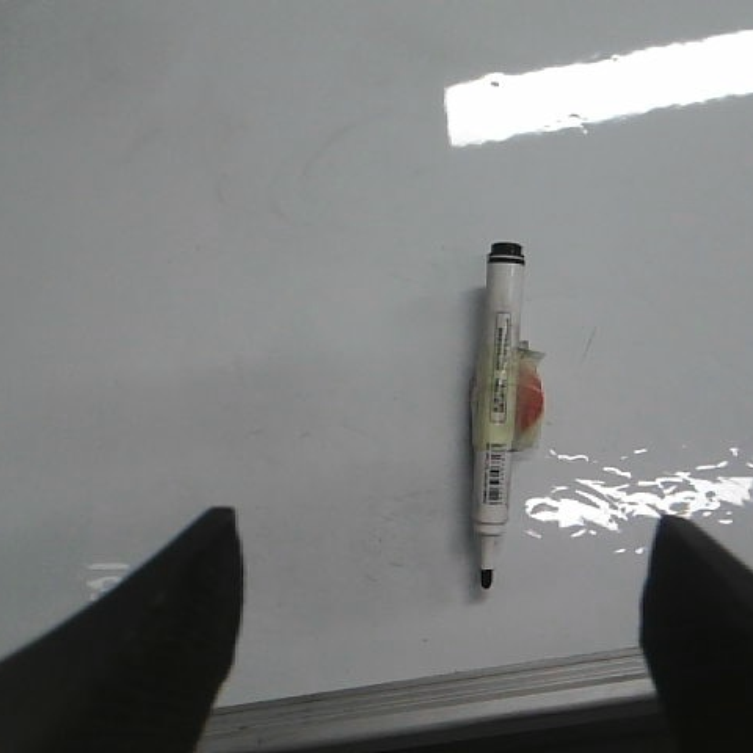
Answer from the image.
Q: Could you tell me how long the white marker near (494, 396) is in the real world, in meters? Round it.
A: 0.14 m
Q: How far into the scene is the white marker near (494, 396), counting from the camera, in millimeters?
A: 308 mm
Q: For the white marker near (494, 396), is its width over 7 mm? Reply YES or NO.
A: YES
